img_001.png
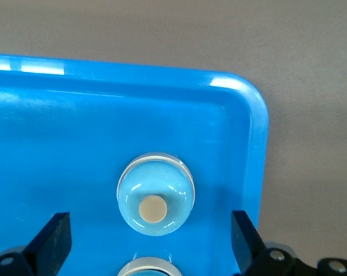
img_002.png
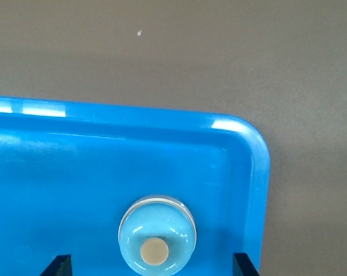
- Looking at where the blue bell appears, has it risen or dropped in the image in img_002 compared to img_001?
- Dropped
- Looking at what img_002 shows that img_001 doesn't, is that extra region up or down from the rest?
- Up
